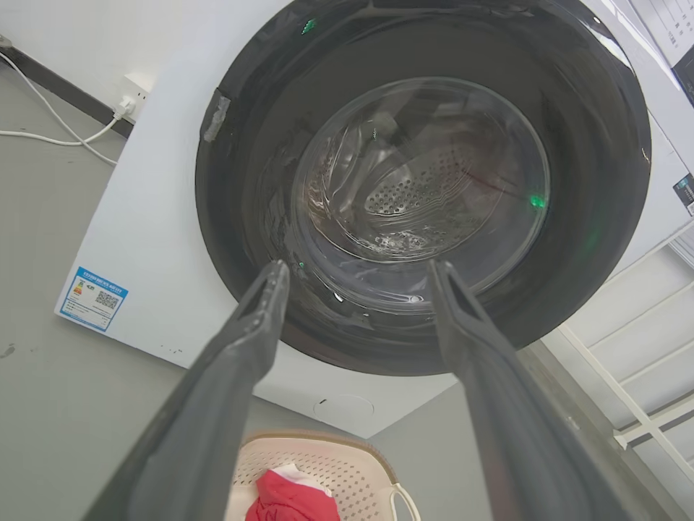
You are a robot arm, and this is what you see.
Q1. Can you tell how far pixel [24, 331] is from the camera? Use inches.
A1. 21.6

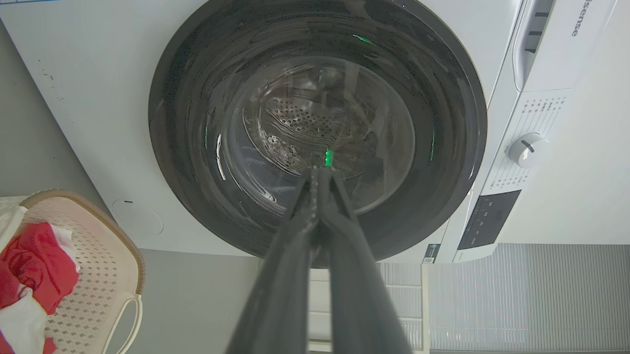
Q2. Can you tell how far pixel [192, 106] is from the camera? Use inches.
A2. 17.0

